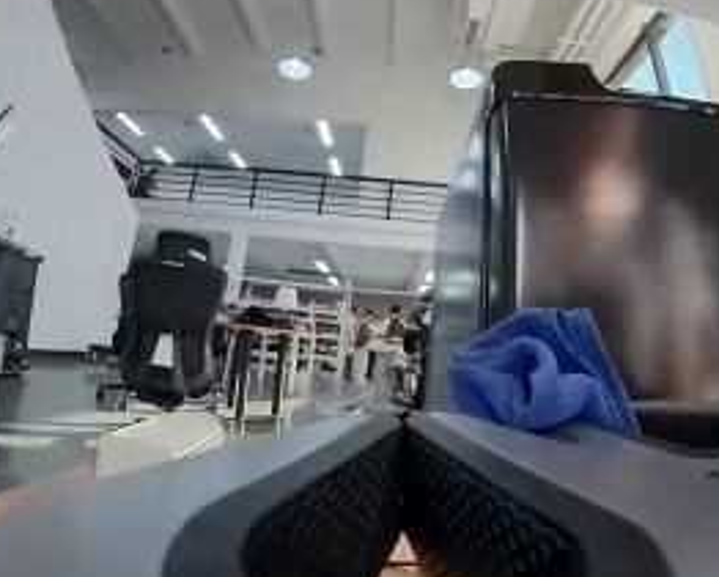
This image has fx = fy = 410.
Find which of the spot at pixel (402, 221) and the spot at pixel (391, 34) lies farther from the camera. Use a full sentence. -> Of the spot at pixel (402, 221) and the spot at pixel (391, 34), the camera is farther from the spot at pixel (402, 221).
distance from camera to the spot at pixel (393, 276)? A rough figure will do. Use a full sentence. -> The distance from the camera to the spot at pixel (393, 276) is 6.1 meters.
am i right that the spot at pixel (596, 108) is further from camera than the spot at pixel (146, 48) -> no
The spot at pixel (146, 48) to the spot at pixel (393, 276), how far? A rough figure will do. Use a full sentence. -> In the real scene, the spot at pixel (146, 48) and the spot at pixel (393, 276) are separated by 5.0 meters, point to point.
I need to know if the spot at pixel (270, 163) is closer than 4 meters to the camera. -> no
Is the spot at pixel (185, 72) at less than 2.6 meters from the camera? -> no
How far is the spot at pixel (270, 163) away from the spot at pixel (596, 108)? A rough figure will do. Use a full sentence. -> A string stretched from the spot at pixel (270, 163) to the spot at pixel (596, 108) would measure 6.5 meters.
